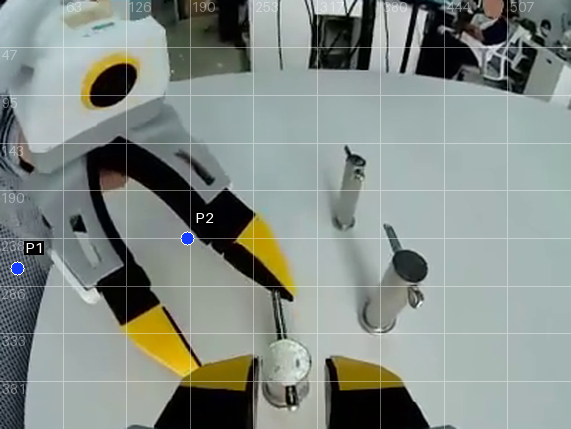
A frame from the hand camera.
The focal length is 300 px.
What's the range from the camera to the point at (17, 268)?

186 mm.

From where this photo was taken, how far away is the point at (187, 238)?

228 mm.

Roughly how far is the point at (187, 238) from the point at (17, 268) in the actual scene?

167 mm.

